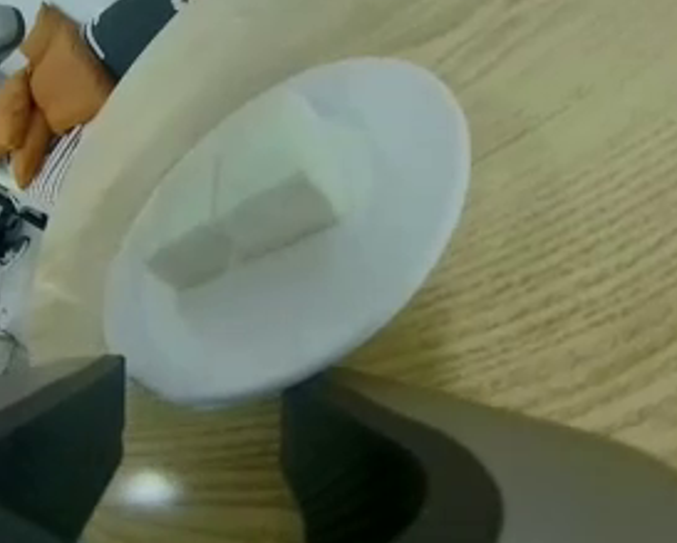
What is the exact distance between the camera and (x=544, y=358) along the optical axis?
0.334 ft

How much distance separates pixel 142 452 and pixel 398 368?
10.4cm

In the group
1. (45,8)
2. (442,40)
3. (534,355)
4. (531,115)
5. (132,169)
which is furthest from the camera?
(45,8)

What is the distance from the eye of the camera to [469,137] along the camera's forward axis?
0.133 meters

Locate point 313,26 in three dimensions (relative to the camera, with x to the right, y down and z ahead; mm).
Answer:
(-7, -148, 202)

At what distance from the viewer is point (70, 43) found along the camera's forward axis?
36.68 inches

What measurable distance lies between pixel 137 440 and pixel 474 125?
0.587 ft

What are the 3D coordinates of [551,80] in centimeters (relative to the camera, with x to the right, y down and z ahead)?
(8.0, -6.2, 12.4)

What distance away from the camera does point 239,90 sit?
210 millimetres

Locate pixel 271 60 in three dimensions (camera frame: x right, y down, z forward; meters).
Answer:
(-0.036, -0.130, 0.208)

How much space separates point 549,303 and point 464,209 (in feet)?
0.127

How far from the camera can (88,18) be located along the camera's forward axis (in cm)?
91.2

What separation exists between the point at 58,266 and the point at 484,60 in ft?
0.910

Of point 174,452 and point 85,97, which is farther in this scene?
point 85,97

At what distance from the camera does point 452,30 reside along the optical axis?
0.152 meters

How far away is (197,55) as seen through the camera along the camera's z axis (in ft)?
0.859

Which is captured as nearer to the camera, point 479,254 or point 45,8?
point 479,254

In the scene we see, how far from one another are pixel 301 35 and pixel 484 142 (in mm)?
142

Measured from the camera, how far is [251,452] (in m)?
0.122

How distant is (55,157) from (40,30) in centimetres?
51.8

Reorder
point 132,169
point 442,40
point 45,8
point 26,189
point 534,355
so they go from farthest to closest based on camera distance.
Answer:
point 26,189 > point 45,8 > point 132,169 > point 442,40 > point 534,355

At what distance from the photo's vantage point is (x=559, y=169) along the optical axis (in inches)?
4.53

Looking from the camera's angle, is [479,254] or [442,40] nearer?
[479,254]
